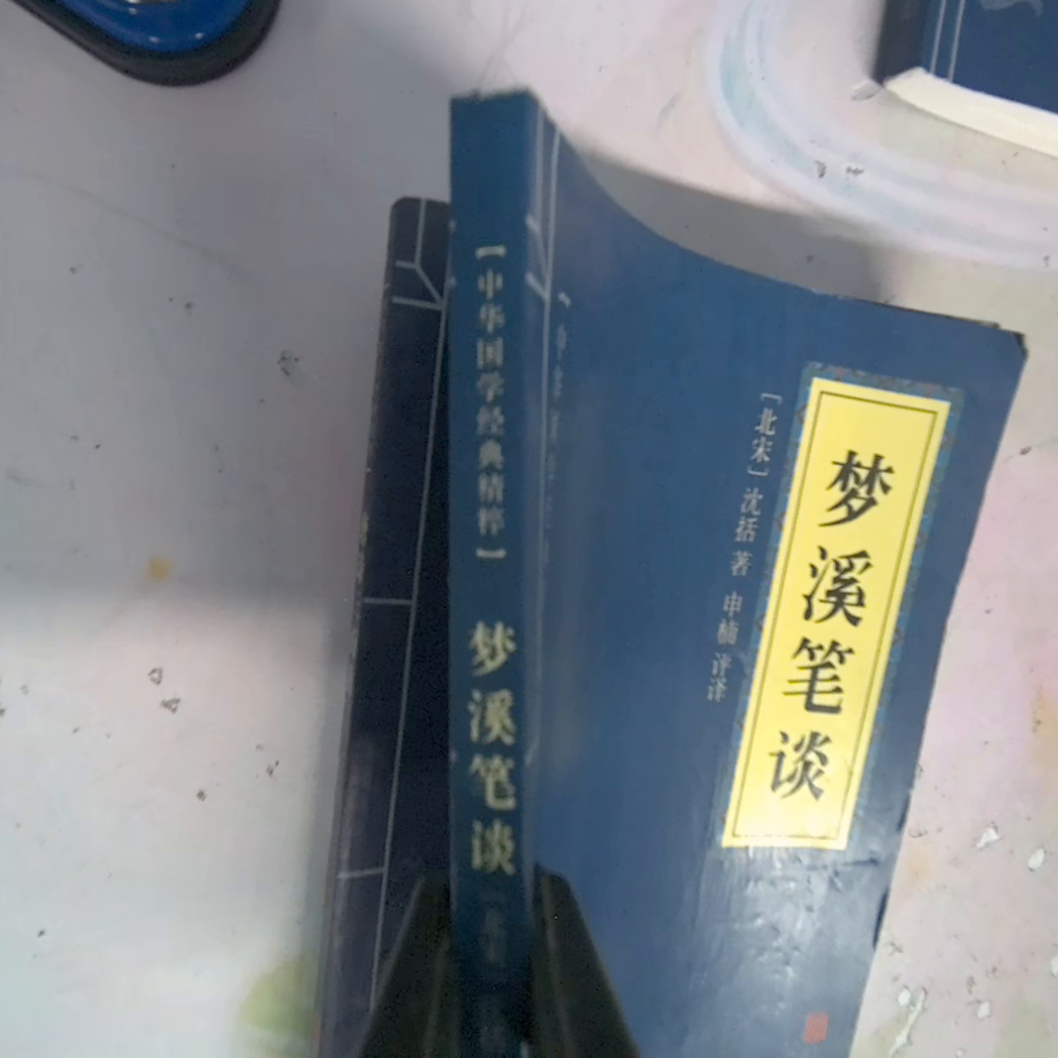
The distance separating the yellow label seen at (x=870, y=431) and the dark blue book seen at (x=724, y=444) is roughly 3 cm.
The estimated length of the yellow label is 9 cm.
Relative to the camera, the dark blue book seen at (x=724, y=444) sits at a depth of 13 cm.
